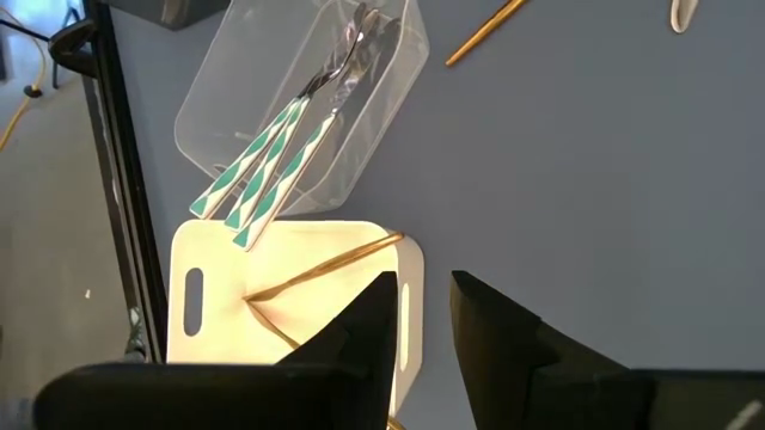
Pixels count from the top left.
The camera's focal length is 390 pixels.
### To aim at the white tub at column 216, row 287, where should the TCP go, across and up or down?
Correction is 6.3 inches left and 4.7 inches down.

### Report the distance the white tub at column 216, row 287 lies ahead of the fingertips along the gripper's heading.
About 8.0 inches, forward only.

